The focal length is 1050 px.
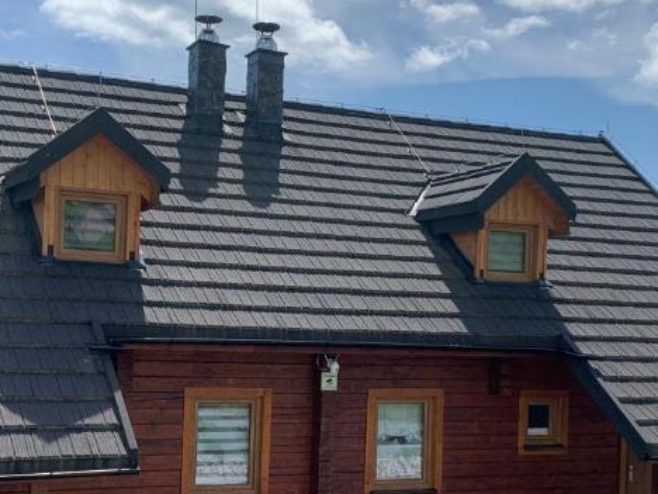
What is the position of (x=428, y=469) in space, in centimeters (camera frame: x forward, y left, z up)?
(1223, -117, -262)

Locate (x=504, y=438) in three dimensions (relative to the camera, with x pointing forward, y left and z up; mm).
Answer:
(12598, -2111, -2309)

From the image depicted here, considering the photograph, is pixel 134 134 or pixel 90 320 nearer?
pixel 90 320

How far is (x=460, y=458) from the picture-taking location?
12.3 meters

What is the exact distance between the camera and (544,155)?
16.6 m

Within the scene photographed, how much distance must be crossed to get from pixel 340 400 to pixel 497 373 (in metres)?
2.00

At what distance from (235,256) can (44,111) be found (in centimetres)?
326

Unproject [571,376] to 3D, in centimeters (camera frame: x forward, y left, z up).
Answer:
(1290, -296, -159)

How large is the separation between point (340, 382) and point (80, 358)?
327 centimetres

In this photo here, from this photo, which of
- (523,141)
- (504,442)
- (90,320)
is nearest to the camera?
(90,320)

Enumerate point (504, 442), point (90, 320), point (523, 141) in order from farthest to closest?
point (523, 141)
point (504, 442)
point (90, 320)

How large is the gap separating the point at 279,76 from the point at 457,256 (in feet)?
12.3

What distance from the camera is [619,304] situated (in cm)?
1342

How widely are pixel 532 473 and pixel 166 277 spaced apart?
5151mm

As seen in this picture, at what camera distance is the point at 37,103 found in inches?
514

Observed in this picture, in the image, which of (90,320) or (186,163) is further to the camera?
(186,163)

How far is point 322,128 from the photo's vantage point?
49.5 feet

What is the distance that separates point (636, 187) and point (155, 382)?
8902mm

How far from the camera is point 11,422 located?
28.3ft

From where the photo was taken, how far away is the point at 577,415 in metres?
13.0

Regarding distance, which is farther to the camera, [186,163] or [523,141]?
[523,141]

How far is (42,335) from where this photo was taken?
971 centimetres

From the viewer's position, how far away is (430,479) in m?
12.2
